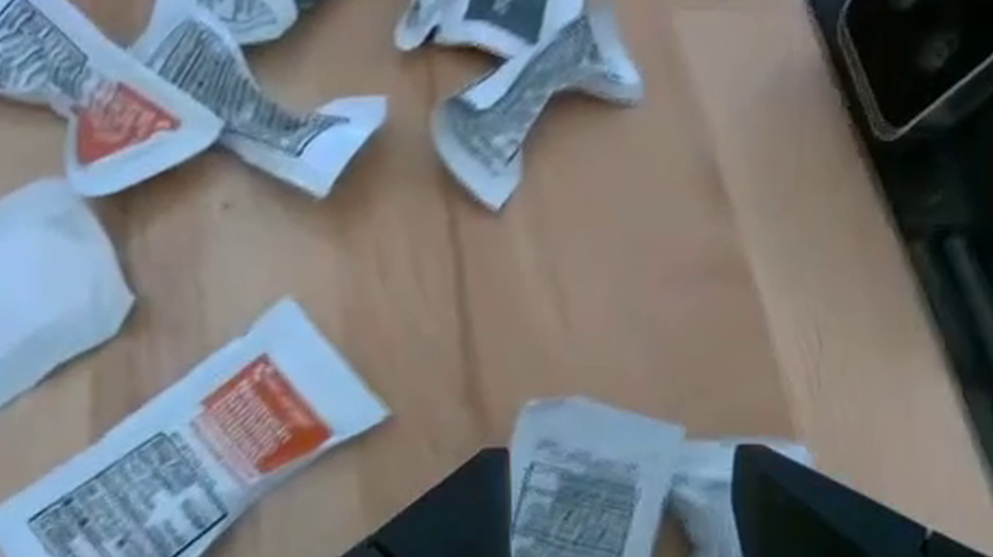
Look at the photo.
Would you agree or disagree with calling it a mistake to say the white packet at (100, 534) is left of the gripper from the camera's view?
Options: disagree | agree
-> disagree
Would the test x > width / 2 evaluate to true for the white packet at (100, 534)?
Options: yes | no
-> no
